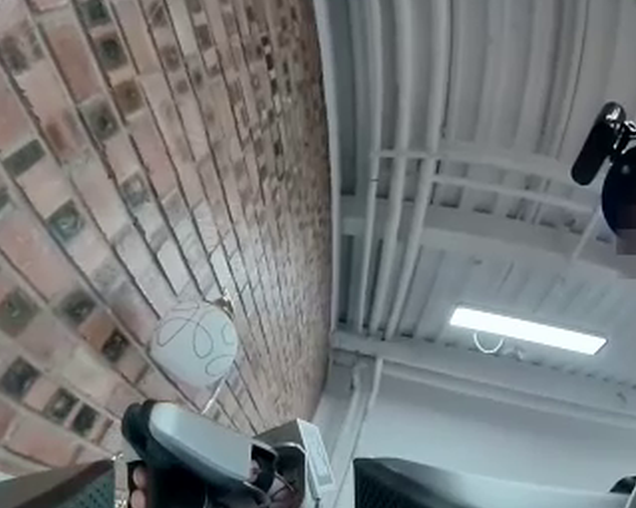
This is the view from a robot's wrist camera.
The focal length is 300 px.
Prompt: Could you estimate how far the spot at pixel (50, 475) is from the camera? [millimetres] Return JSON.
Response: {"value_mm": 43}

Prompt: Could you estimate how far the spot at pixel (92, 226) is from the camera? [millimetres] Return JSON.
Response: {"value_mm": 326}

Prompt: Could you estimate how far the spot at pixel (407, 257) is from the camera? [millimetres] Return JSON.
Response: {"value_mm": 2134}

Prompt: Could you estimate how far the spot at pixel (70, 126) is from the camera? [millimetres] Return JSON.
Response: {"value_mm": 280}

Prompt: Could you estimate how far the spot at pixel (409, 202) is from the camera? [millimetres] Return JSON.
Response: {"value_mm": 1953}

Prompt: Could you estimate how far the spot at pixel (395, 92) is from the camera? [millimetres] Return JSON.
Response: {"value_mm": 1505}

